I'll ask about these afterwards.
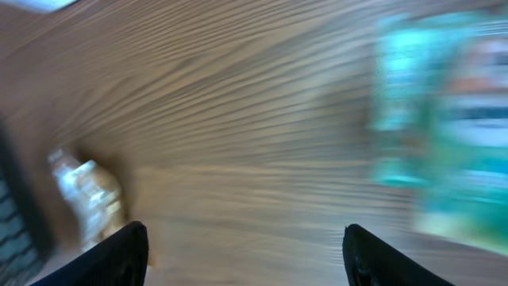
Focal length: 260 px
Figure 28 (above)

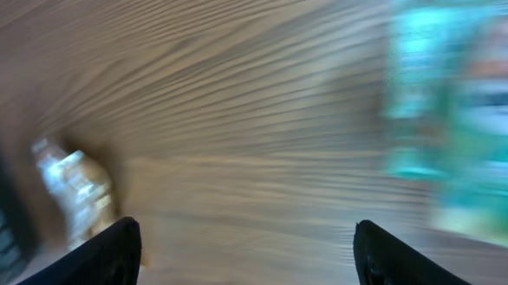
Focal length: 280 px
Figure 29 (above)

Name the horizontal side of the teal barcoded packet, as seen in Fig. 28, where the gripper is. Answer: Left
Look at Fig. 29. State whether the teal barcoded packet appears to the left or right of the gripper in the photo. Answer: Right
